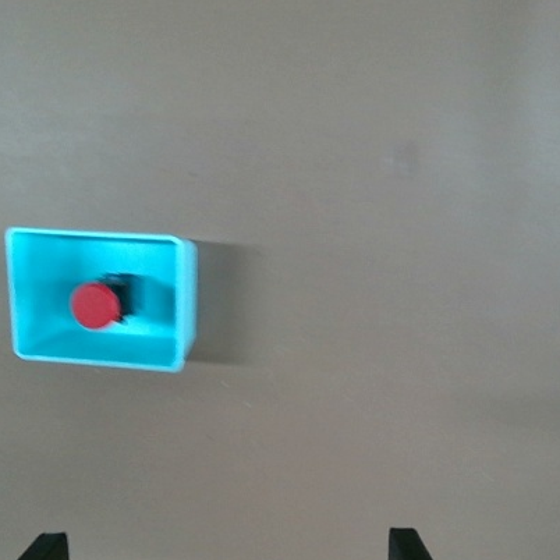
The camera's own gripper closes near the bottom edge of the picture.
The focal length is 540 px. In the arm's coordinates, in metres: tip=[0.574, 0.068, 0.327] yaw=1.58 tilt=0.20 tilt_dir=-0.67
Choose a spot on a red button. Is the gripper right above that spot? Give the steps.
Red button: pixel (95, 307)
Where the gripper would land: (302, 316)
Offset right in the image ≈ -0.157 m
Offset up in the image ≈ 0.023 m
Image right, in the arm's axes = (cos(yaw), sin(yaw)) = (cos(1.58), sin(1.58)) = (-0.009, 1.000)
Image up, in the arm's axes = (-sin(yaw), cos(yaw)) = (-1.000, -0.009)
Move = offset right × image right + offset up × image up = -0.157 × (-0.009, 1.000) + 0.023 × (-1.000, -0.009) = (-0.022, -0.157) m
Goal = tip + move = (0.574, 0.068) + (-0.022, -0.157) = (0.552, -0.089) m
Distance to move = √((-0.022)² + (-0.157)²) = 0.159 m
Lined up (within 0.02 m)? 0.159 ≥ 0.02, so no
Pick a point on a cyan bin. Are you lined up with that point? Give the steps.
Cyan bin: pixel (36, 298)
Where the gripper would land: (302, 316)
Offset right in the image ≈ -0.226 m
Offset up in the image ≈ 0.024 m
Image right, in the arm's axes = (cos(yaw), sin(yaw)) = (cos(1.58), sin(1.58)) = (-0.009, 1.000)
Image up, in the arm's axes = (-sin(yaw), cos(yaw)) = (-1.000, -0.009)
Move = offset right × image right + offset up × image up = -0.226 × (-0.009, 1.000) + 0.024 × (-1.000, -0.009) = (-0.022, -0.226) m
Goal = tip + move = (0.574, 0.068) + (-0.022, -0.226) = (0.552, -0.158) m
Distance to move = √((-0.022)² + (-0.226)²) = 0.227 m
Lined up (within 0.02 m)? 0.227 ≥ 0.02, so no
